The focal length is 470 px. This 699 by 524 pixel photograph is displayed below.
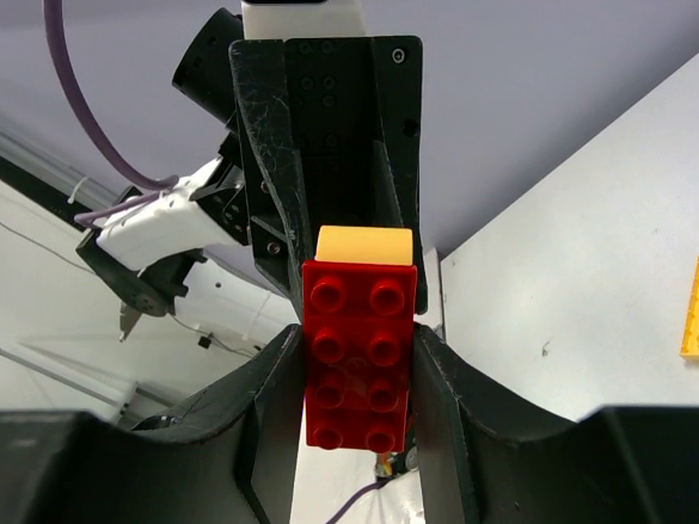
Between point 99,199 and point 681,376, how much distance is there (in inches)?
33.73

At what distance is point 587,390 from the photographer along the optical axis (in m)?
0.422

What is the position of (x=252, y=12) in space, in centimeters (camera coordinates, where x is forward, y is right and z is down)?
(20.0, -4.1, -10.6)

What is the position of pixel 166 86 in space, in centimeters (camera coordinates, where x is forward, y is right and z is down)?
(67.2, -26.0, -25.0)

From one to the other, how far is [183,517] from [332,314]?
0.078 meters

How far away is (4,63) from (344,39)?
2.415 ft

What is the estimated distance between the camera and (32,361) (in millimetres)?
2393

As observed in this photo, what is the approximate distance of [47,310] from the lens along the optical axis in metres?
2.323

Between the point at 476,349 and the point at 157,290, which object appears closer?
the point at 157,290

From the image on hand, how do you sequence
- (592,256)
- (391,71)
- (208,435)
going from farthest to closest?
(592,256)
(391,71)
(208,435)

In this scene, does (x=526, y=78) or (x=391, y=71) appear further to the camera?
(x=526, y=78)

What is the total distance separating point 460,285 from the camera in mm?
693

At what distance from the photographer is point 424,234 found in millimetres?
805

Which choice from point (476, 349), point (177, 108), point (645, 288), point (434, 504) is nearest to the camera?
point (434, 504)

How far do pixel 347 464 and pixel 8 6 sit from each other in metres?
0.782

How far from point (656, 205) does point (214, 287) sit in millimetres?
482

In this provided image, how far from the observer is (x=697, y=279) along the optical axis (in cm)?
38.4

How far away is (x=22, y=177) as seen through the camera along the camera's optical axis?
794 millimetres

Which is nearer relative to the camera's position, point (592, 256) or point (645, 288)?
point (645, 288)

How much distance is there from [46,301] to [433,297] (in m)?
2.257

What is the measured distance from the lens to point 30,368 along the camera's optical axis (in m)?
2.379

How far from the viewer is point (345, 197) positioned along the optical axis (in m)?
0.223

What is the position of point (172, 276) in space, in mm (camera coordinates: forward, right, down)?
(520, -195, 16)
